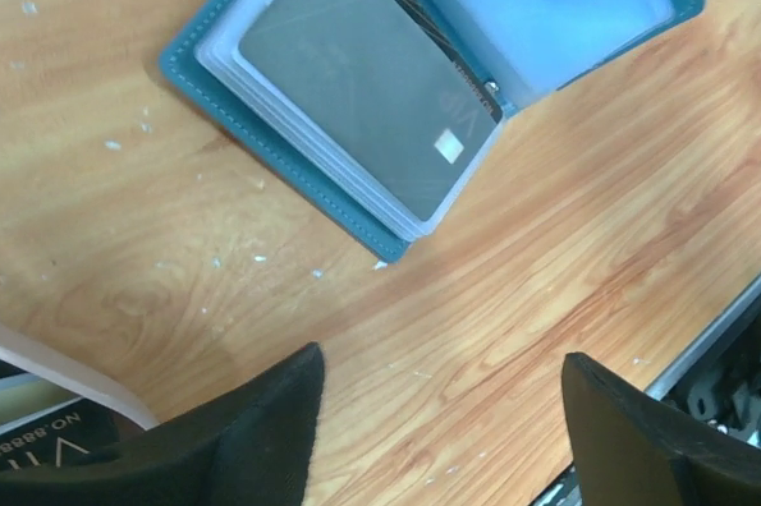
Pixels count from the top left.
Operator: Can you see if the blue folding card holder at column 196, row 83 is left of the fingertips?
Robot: Yep.
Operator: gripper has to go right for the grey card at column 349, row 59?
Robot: Nope.
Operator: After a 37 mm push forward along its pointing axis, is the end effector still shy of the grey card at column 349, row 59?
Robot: Yep.
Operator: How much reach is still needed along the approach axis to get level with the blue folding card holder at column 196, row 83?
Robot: 75 mm.
